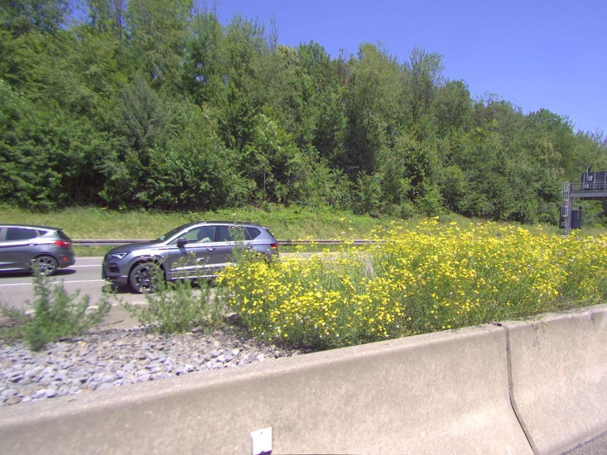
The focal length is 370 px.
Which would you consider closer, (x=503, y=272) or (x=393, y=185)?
(x=503, y=272)

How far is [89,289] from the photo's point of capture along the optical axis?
8517 mm

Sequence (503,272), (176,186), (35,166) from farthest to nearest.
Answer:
(176,186) → (35,166) → (503,272)

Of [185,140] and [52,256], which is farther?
[185,140]

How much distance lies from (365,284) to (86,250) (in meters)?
10.8

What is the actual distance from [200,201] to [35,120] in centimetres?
1092

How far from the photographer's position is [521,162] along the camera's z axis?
5029cm

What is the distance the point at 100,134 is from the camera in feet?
82.9

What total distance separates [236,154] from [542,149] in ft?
184

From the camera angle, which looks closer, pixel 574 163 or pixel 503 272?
pixel 503 272

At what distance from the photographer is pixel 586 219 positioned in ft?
198

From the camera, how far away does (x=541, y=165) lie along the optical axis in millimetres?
59787

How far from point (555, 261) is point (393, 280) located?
80.9 inches

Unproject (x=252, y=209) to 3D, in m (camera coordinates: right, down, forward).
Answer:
(-4.20, -1.45, 30.99)

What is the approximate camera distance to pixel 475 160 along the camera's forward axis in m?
48.5

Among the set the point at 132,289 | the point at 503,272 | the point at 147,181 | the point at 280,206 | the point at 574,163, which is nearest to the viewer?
the point at 503,272

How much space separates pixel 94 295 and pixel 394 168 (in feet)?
133

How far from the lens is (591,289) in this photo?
10.9 ft

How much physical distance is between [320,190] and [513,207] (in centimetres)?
2939

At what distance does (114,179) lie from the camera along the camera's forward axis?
993 inches

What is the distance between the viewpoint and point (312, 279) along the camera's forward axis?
3192 millimetres

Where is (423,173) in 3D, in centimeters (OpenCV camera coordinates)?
(1477, -633, 4530)

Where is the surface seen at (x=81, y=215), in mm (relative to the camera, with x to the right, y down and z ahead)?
(-13269, -712, 23010)
